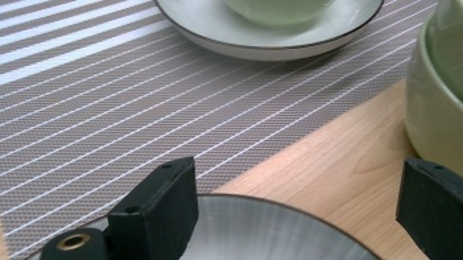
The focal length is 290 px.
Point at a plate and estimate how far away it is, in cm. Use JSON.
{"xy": [203, 19], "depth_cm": 23.1}
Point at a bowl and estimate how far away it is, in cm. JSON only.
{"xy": [455, 140], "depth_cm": 12.4}
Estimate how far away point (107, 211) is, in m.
0.149
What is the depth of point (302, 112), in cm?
19.2
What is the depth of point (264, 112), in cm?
19.0
